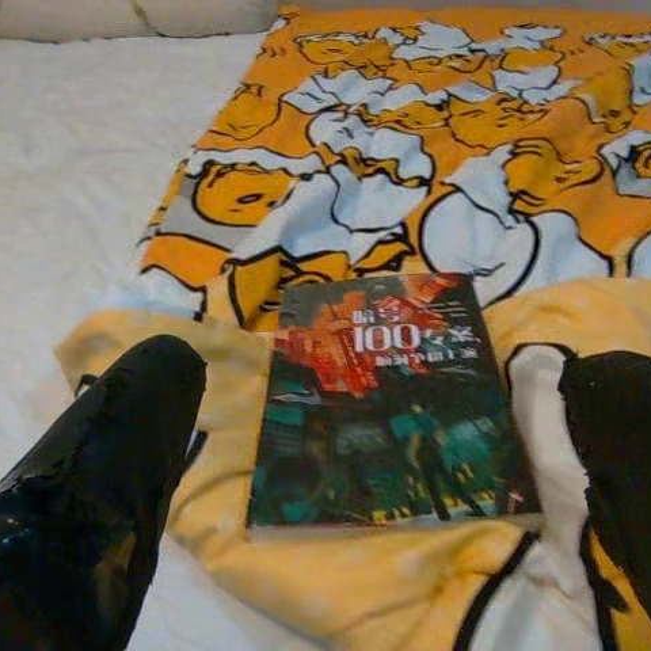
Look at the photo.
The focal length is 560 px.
1. How wide must the gripper open to fit around the book? No need to be exact.
~135 millimetres
2. What distance is the book from the camera at? No need to be exact.
~318 millimetres
